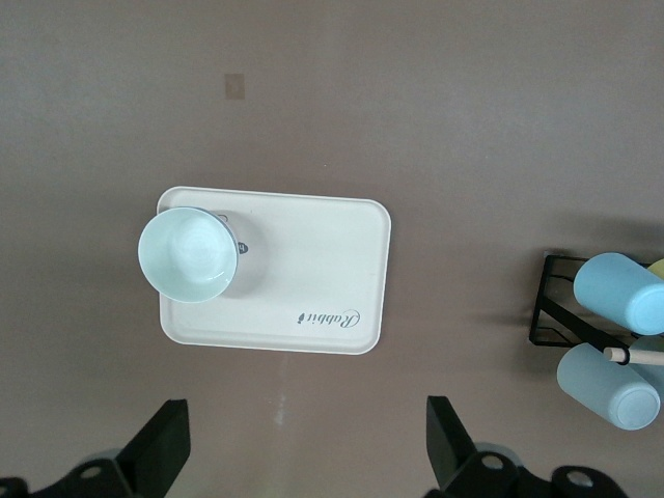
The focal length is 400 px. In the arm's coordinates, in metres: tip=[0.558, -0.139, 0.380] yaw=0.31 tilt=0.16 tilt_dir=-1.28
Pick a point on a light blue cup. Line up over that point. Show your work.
Light blue cup: pixel (614, 285)
Where the gripper would land: (327, 228)
Error right in the image ≈ 0.310 m
Error up in the image ≈ -0.046 m
Image right, in the arm's axes = (cos(yaw), sin(yaw)) = (cos(0.31), sin(0.31)) = (0.952, 0.305)
Image up, in the arm's axes = (-sin(yaw), cos(yaw)) = (-0.305, 0.952)
Move = error right × image right + error up × image up = 0.310 × (0.952, 0.305) + (-0.046) × (-0.305, 0.952) = (0.309, 0.051) m
Target = tip + move = (0.558, -0.139) + (0.309, 0.051) = (0.867, -0.088) m
Length of the move = √(0.309² + 0.051²) = 0.313 m
Lined up already (within 0.02 m)? 0.313 ≥ 0.02, so no
